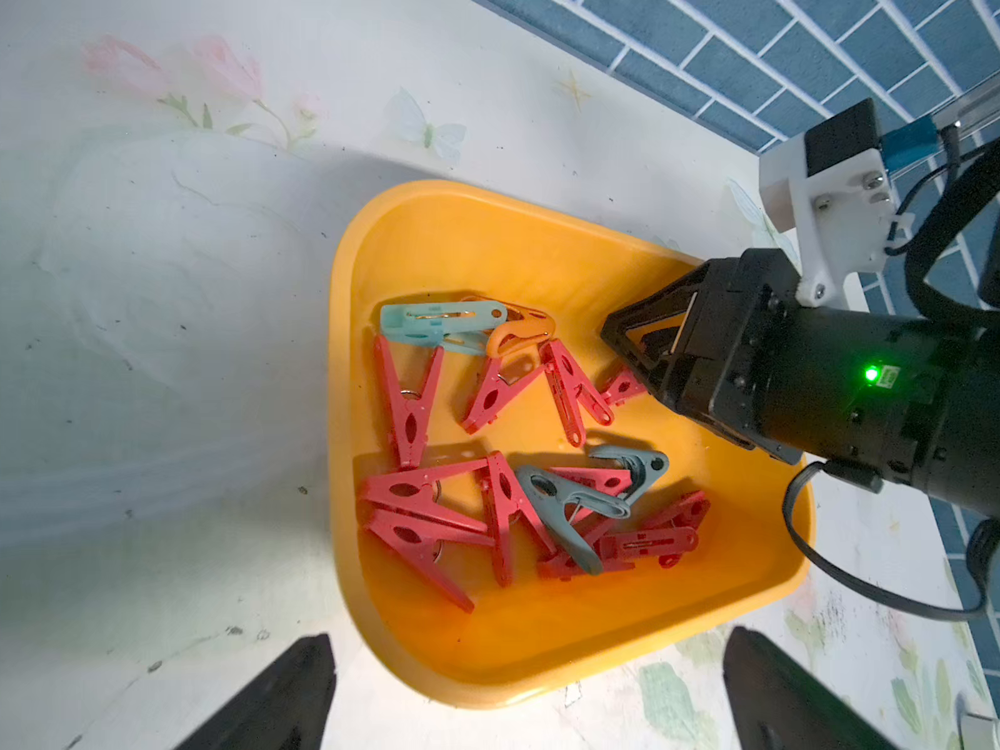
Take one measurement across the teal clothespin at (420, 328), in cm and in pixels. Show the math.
True span ≈ 5.3 cm
Opposite edges: (380, 328), (494, 328)
Span in pixels = 494 - 380 = 114 px
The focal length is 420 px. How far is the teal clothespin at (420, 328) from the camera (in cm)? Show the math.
Depth = focal length × true span / span in pixels = 420 × 5.3 / 114 = 19.5 cm
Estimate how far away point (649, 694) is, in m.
0.226
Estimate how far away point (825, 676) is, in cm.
31.1
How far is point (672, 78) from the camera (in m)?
0.409
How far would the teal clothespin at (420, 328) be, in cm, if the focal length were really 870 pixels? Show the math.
Depth = focal length × true span / span in pixels = 870 × 5.3 / 114 = 40.4 cm
